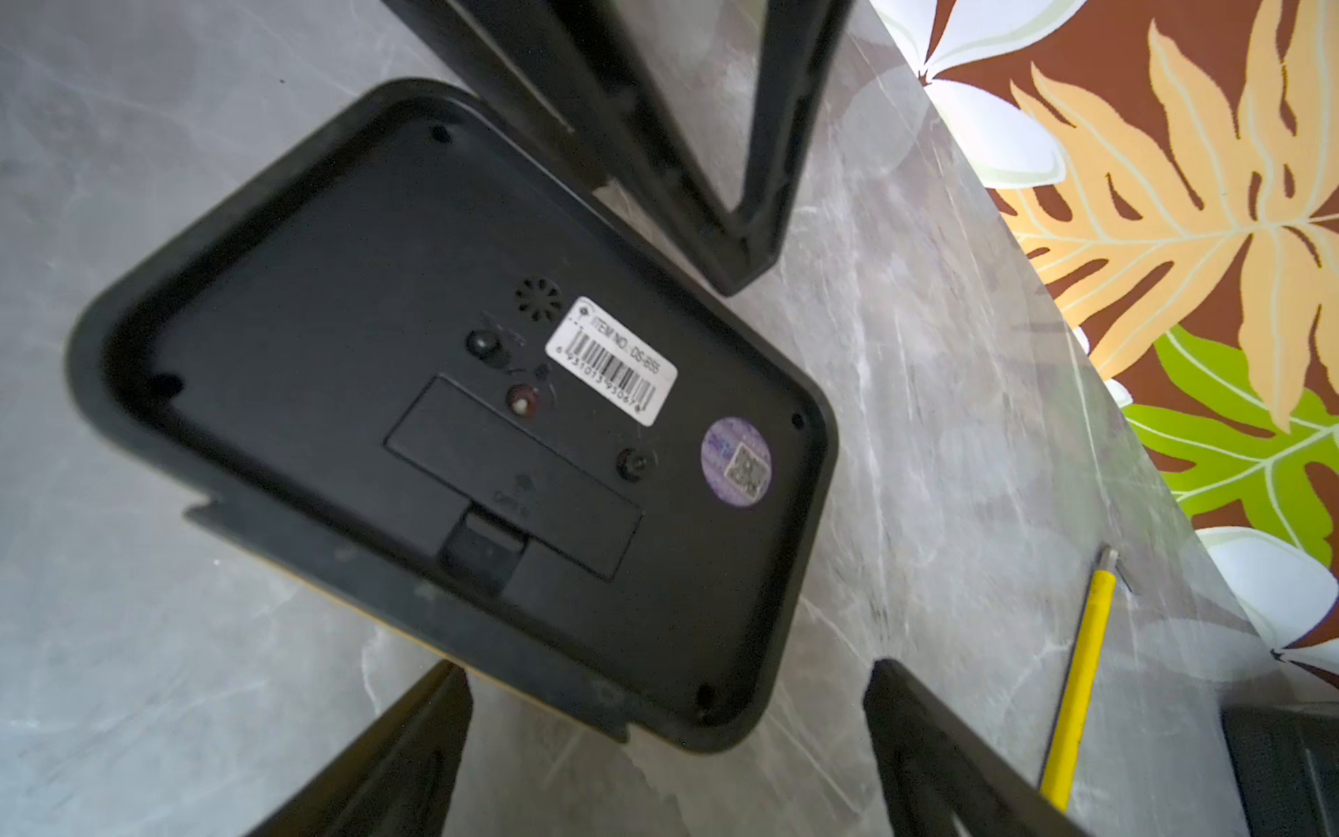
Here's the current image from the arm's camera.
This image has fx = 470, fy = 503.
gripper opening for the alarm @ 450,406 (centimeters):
10.1
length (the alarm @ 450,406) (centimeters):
15.1
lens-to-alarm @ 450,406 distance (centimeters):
10.1
